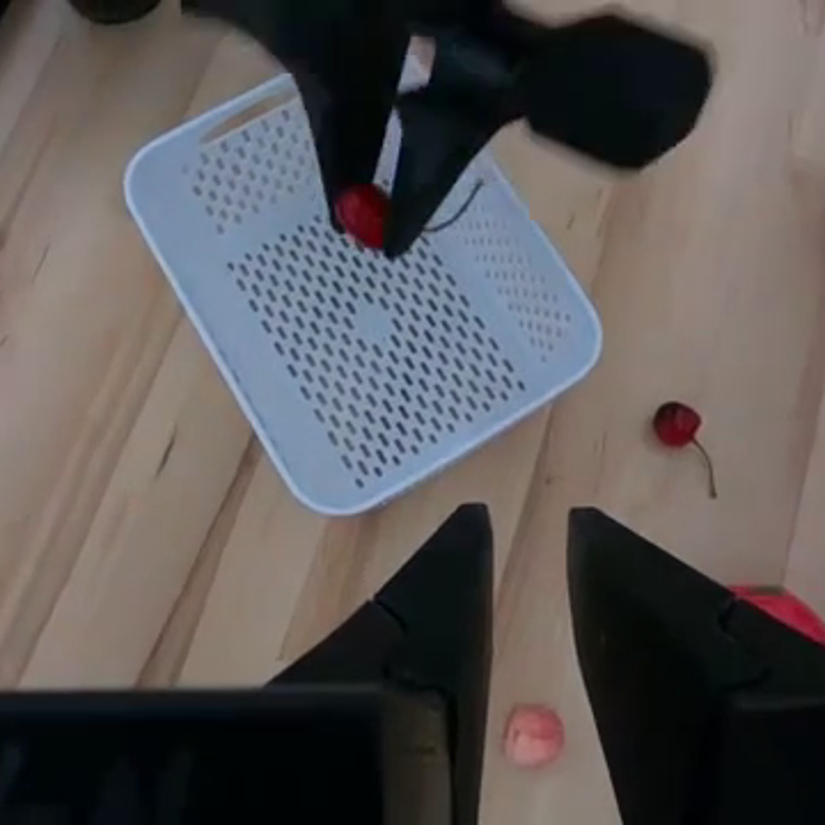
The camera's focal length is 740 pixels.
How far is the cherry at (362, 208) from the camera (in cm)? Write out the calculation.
Actual span ≈ 2.1 cm
Edges: (362, 184), (362, 244)
Apparent span = 244 - 184 = 60 px
Distance from the camera = focal length × actual span / apparent span = 740 × 2.1 / 60 = 25.9 cm
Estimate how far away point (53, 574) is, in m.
0.36
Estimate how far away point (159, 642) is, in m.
0.36
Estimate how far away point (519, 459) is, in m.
0.39
